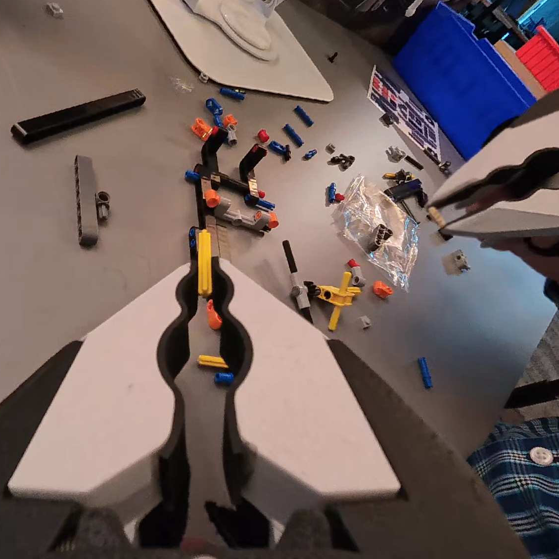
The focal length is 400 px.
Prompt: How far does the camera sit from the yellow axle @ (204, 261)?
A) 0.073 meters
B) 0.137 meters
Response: B)

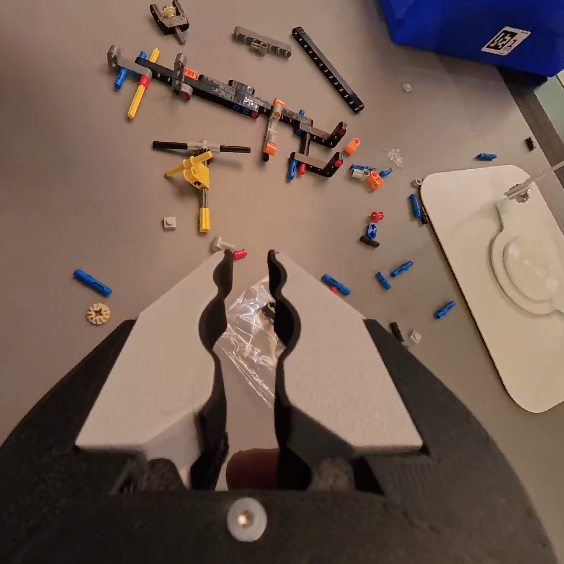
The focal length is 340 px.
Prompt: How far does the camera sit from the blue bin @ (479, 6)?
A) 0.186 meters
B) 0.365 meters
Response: B)

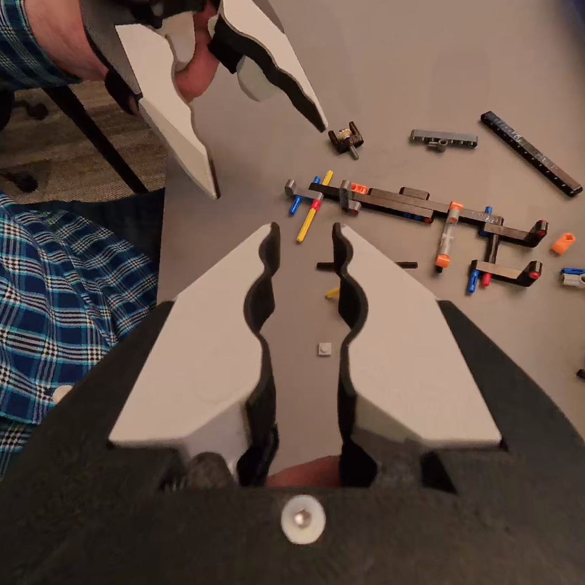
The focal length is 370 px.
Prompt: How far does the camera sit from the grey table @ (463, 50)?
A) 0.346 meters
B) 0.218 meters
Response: A)

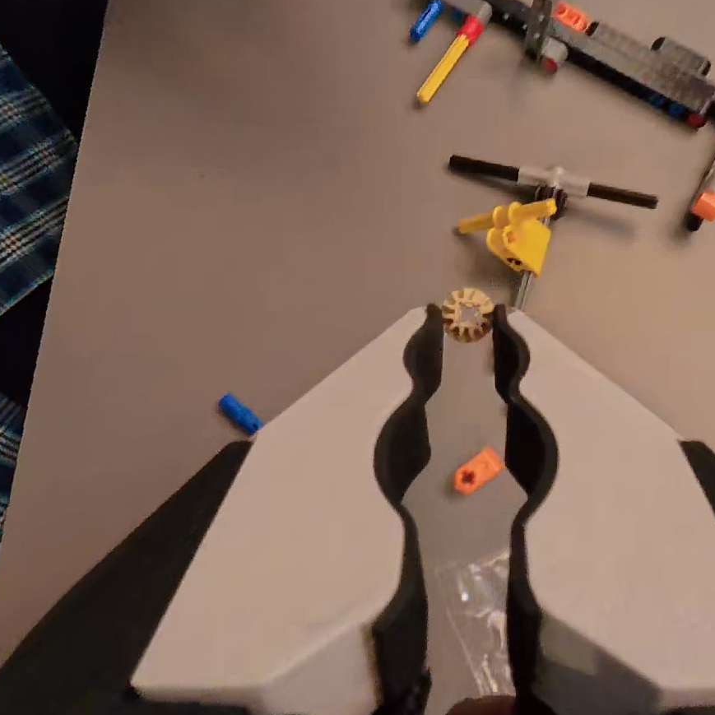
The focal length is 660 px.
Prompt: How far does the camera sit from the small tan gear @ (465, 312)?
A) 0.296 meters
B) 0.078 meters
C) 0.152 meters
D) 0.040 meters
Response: C)

